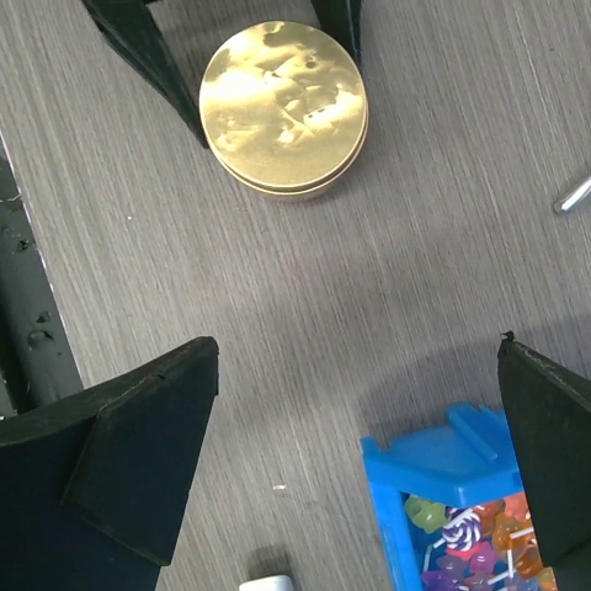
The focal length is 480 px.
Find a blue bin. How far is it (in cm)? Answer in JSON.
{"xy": [459, 462], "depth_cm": 23.0}
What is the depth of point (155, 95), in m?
0.29
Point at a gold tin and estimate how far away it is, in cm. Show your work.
Pixel: (282, 95)
Endpoints: (222, 46), (345, 169)
Span in the image = √((345 − 222)² + (169 − 46)²) = 174 px
True span ≈ 8.4 cm
Depth = focal length × true span ÷ span in the image = 480 × 8.4 ÷ 174 = 23.2 cm
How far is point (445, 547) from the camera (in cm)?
30.3
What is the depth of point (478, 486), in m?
0.20
